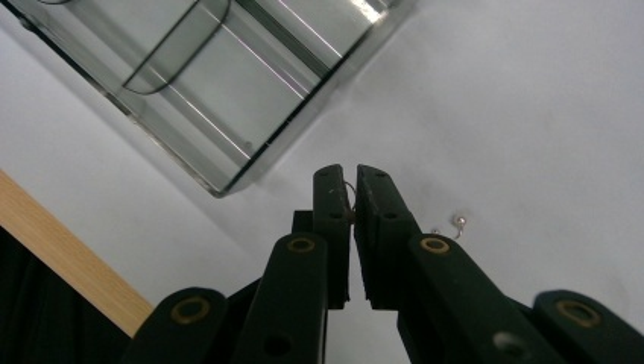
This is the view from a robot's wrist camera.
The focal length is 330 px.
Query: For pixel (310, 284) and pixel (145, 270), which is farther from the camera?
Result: pixel (145, 270)
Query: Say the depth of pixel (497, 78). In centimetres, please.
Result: 15.2 centimetres
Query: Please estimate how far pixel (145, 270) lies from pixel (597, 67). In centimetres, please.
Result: 23.5 centimetres
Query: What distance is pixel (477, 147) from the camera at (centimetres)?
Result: 15.4 centimetres
